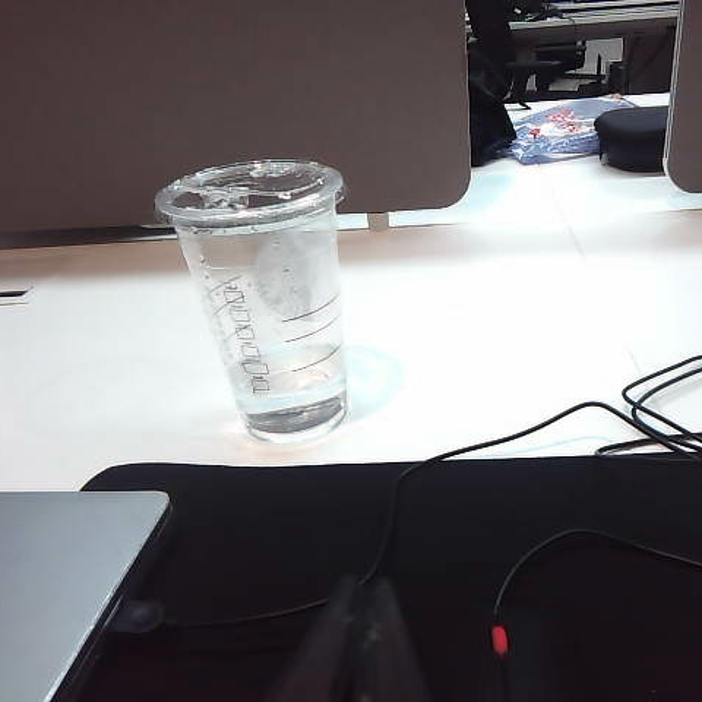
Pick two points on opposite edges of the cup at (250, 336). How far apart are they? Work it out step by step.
True size ≈ 15.8 cm
Edge pixels: (248, 161), (252, 433)
Apparent size = √((252 − 248)² + (433 − 161)²) = 272 px
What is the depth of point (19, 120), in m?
0.663
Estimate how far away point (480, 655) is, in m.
0.256
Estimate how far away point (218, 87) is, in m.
0.648
